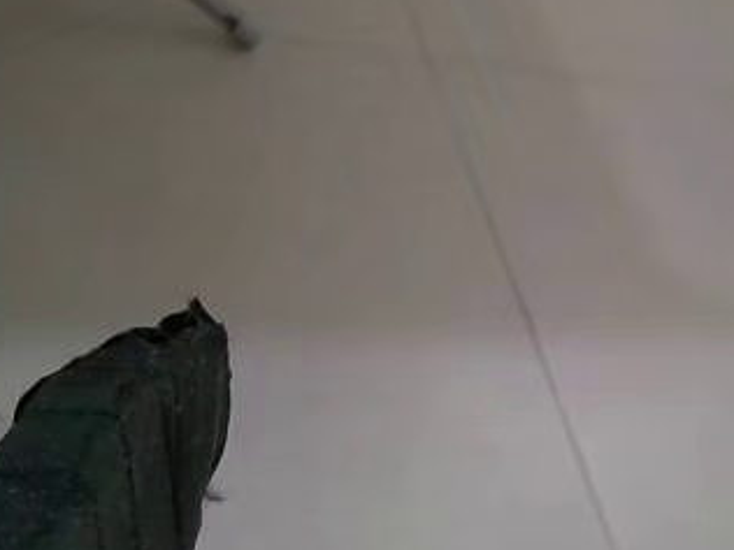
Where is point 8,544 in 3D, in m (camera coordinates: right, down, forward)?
(-0.024, 0.018, 0.065)

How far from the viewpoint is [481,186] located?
0.820m

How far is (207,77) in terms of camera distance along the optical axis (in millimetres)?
817

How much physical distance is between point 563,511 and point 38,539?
60.3cm

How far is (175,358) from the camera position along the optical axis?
0.091 meters

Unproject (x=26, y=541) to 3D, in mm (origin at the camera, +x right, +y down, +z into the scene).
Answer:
(-23, 18, 65)

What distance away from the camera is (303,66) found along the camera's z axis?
0.864 metres

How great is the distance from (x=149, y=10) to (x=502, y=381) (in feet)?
1.529

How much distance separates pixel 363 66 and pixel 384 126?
8.4 cm

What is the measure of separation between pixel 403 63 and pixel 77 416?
86.1 centimetres

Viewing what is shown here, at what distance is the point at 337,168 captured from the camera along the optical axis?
31.03 inches

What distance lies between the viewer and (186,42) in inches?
33.05

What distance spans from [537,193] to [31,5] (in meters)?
0.470

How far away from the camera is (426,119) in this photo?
859 millimetres

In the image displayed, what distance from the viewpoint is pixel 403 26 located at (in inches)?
37.60

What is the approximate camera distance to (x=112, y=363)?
8.7cm

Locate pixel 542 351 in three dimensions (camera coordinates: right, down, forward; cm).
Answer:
(13.7, 6.0, 72.3)
